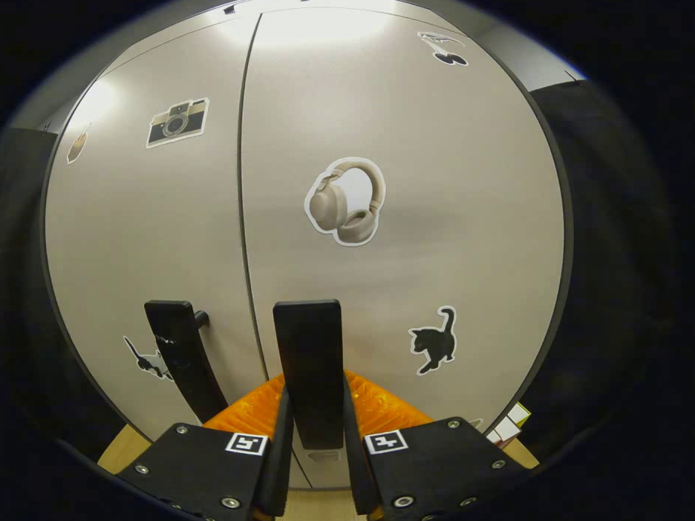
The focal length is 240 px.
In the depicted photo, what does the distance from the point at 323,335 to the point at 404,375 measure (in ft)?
0.369

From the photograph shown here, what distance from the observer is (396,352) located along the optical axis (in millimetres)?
165

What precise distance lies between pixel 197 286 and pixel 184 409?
0.142 m

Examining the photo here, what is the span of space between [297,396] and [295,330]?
0.043 metres

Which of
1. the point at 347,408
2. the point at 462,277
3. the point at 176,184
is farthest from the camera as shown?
the point at 462,277

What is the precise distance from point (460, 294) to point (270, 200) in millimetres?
158

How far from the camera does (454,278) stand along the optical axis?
6.59 inches

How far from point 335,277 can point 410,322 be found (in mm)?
70

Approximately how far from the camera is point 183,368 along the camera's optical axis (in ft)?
0.295

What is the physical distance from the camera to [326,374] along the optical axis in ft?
0.333

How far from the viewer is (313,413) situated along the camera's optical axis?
0.330 ft

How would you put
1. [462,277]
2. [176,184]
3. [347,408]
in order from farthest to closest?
[462,277], [176,184], [347,408]

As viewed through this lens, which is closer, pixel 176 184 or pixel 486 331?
pixel 176 184

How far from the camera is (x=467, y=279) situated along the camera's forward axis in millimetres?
170

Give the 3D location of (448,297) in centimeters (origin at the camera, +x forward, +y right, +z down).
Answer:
(17.1, 7.9, 3.2)

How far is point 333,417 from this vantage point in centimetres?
10.2

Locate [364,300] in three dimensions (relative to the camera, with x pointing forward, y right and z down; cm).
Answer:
(14.9, 1.1, 2.8)

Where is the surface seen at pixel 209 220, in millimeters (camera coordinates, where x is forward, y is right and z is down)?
(128, -85, -29)

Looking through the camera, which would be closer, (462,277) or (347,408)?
(347,408)

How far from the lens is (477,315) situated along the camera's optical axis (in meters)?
0.177

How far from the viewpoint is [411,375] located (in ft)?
0.561

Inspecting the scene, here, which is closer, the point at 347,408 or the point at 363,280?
the point at 347,408

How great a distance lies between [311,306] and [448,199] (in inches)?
4.76
